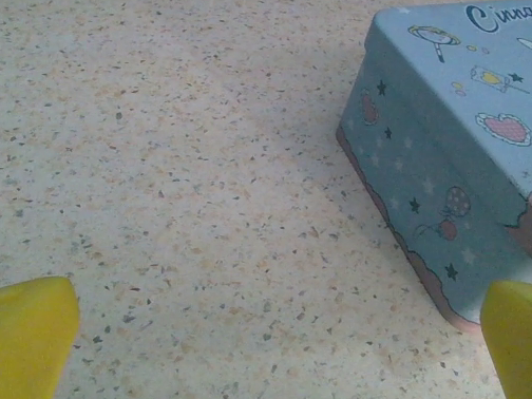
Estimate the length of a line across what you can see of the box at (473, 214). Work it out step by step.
Physical span ≈ 15.1 cm
Endpoints: (473, 3), (473, 331)
Span in the image = 331 - 3 = 328 px
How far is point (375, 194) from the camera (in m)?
0.206
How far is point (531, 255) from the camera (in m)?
0.126
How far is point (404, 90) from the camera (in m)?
0.168
